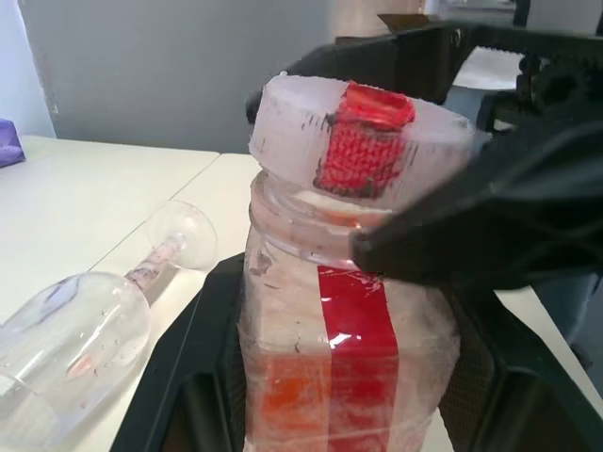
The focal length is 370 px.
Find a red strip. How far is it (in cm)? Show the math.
Position in the image: (361, 333)
Opposite edges: (331, 360), (397, 356)
Span in pixels = √((397 - 331)² + (360 - 356)²) = 66 px
Physical span ≈ 1.1 cm
Distance = focal length × physical span / span in pixels = 370 × 1.1 / 66 = 6.2 cm
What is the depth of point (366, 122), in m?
0.054
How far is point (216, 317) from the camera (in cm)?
6.5
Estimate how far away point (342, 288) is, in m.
0.066
